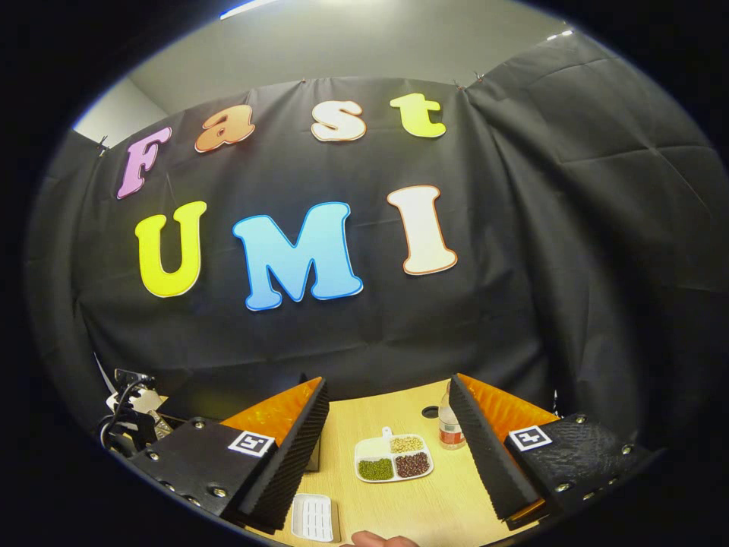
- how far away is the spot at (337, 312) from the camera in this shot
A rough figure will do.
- 26in
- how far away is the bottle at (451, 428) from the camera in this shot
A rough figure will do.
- 13in
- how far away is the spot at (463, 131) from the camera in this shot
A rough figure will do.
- 30in
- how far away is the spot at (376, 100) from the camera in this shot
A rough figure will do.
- 29in
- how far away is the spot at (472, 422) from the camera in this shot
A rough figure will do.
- 3in
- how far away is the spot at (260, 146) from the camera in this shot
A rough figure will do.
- 26in
